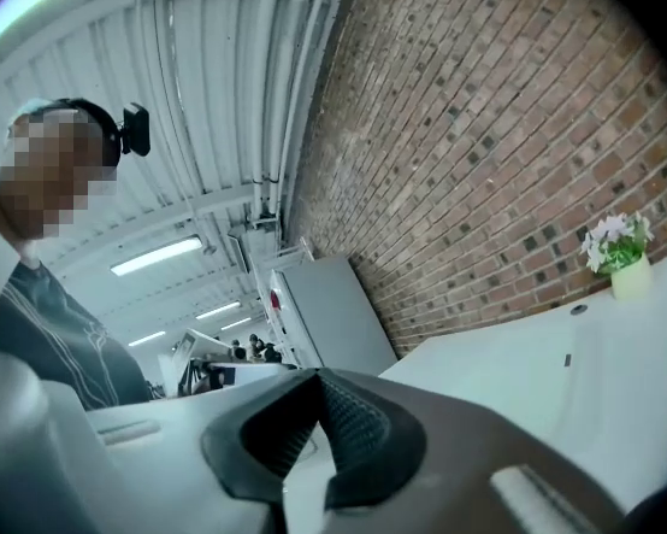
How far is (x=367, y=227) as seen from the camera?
1.170m

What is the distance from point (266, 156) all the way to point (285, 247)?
1656 millimetres

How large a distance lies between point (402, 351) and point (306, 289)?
807mm

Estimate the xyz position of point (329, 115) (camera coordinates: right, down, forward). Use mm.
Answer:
(-9, -1061, 1083)

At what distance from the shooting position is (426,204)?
77.1 cm

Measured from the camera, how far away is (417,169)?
2.462 feet

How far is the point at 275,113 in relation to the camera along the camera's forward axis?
1103mm

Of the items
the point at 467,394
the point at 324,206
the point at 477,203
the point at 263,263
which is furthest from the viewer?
the point at 263,263

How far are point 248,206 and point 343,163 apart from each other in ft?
5.700

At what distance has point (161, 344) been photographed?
301.9 centimetres

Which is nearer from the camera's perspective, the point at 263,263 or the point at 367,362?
the point at 367,362

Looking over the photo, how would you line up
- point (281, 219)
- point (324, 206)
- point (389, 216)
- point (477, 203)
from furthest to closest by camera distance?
1. point (281, 219)
2. point (324, 206)
3. point (389, 216)
4. point (477, 203)

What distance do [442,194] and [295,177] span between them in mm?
1616

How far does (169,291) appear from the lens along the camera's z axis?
276.6 centimetres

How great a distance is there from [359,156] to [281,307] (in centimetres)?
113.6

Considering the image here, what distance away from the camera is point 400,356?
1.221 m

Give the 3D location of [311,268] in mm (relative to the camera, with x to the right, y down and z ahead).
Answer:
(-151, 8, 1233)

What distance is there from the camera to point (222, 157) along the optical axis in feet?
5.029

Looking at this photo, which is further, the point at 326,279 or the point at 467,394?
the point at 326,279

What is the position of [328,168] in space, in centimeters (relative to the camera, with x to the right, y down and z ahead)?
(-3.2, -75.9, 131.9)

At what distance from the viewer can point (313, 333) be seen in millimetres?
1045

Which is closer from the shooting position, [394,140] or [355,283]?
[394,140]

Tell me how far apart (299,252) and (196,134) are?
61.36 inches
